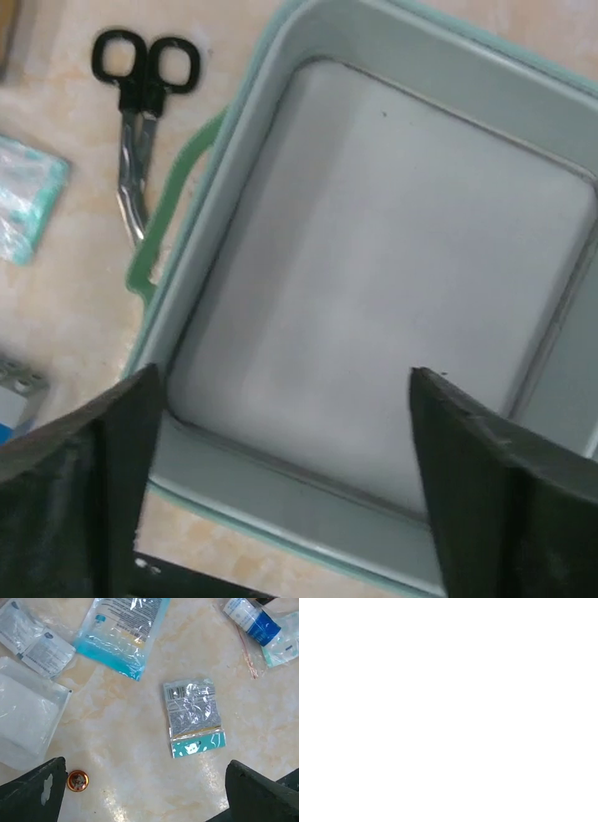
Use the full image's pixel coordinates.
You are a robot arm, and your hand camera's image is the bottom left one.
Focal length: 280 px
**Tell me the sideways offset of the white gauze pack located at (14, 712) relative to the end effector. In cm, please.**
15.0cm left

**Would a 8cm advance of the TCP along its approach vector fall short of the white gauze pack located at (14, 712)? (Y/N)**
Y

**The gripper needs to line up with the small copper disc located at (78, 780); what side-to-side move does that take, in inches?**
3.0in left

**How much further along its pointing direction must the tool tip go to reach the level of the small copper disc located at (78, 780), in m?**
0.089m

